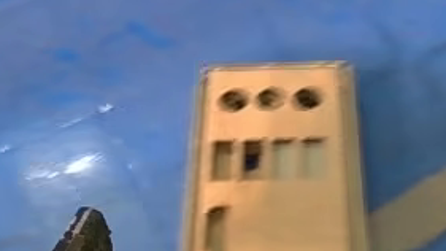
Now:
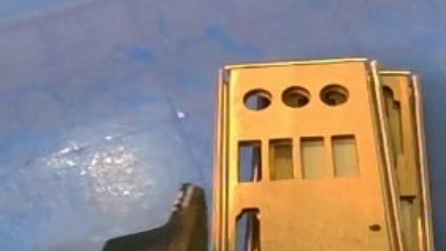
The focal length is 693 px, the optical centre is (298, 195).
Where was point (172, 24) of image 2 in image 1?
[91, 22]
